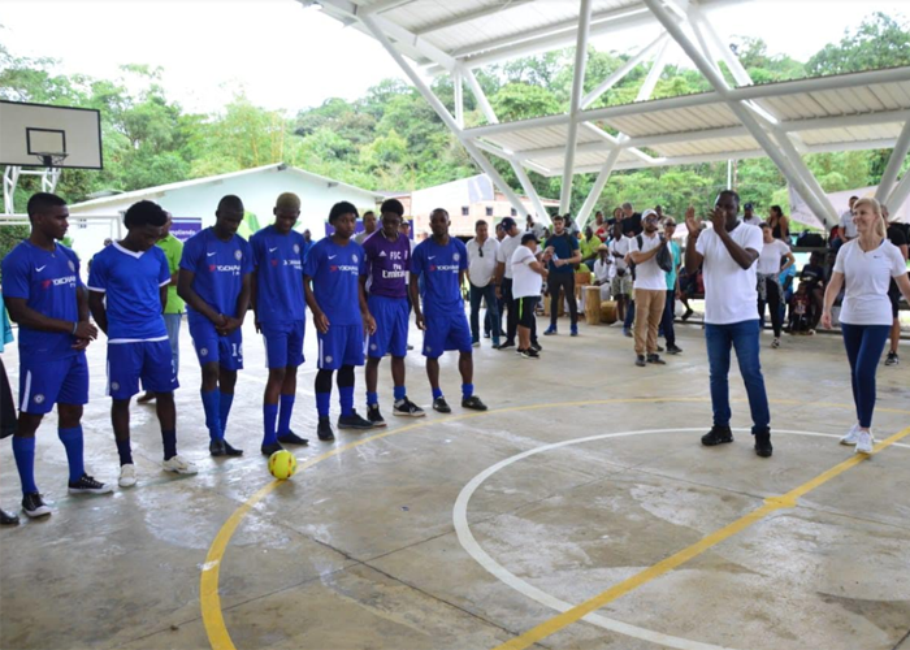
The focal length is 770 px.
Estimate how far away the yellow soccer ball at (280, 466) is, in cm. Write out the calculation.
Edge pixels: (282, 449), (282, 480)
Real size ~ 21.4 cm
Size in pixels = 480 - 449 = 31 px
Depth = focal length * real size / size in pixels = 770 * 21.4 / 31 = 531.5 cm
